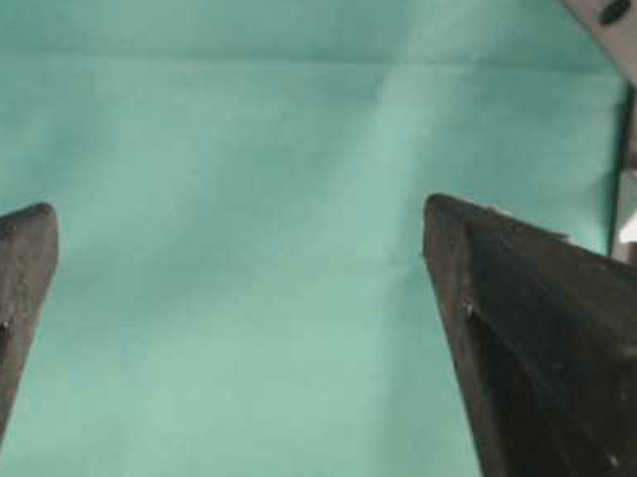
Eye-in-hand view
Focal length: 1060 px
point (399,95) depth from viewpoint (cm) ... 41
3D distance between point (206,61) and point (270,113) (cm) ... 3
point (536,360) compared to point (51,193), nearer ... point (536,360)
